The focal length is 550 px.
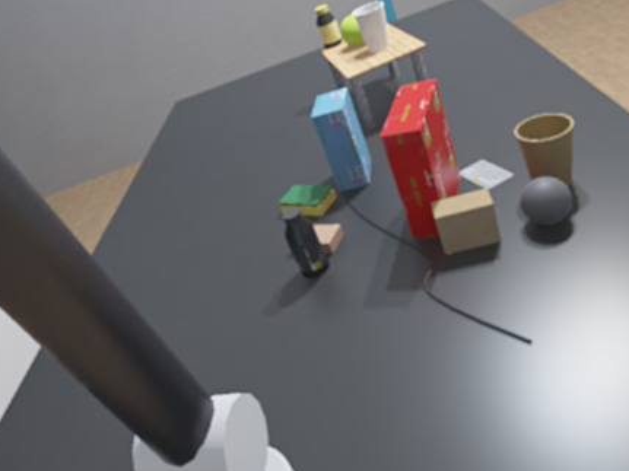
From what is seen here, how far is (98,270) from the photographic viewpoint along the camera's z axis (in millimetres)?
410

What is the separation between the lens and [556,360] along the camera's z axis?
642 millimetres

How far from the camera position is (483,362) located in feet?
2.207

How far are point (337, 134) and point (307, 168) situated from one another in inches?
8.71

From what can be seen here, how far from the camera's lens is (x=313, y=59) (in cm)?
190.4

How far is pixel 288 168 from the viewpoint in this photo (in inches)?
50.23

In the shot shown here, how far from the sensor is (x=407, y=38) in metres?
1.268

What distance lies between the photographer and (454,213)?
80.5 cm

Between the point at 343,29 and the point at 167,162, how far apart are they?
63.3 cm

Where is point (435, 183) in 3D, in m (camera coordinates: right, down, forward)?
(0.179, -0.079, 0.826)

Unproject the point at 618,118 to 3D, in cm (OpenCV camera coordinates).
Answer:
(52.9, -20.5, 97.9)

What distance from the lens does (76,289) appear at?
384 mm

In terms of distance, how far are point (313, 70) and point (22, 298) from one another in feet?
5.119

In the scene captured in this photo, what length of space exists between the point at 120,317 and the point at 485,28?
145.4 centimetres
